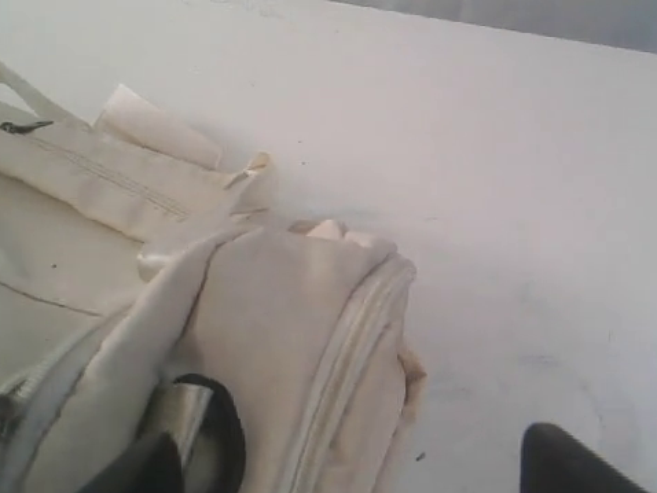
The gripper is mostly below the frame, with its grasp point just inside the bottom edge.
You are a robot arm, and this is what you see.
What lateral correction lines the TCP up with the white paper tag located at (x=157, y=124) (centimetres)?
Just about 13.0 cm left.
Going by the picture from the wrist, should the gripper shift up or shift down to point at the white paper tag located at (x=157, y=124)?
I'd say up.
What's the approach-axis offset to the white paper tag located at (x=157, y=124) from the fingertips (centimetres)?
40.8 cm forward.
